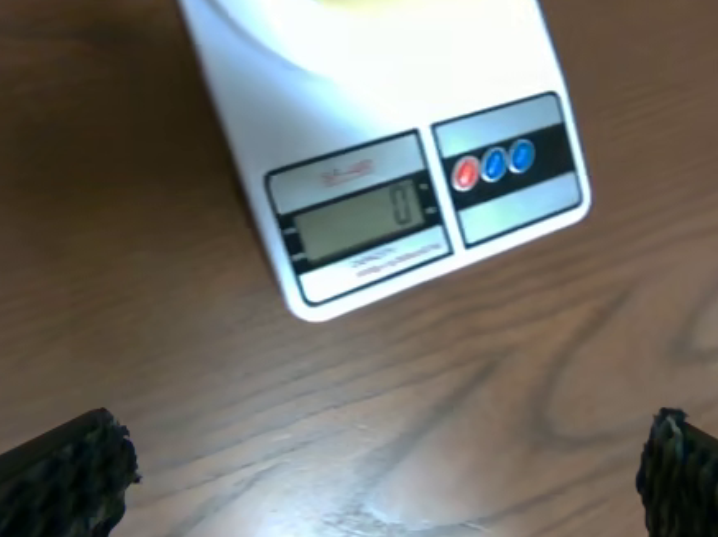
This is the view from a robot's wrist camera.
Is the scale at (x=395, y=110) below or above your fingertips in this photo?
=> above
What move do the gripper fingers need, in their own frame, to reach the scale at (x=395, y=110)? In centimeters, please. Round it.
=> right: 0 centimeters; up: 3 centimeters; forward: 15 centimeters
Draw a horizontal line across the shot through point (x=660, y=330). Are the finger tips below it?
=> yes
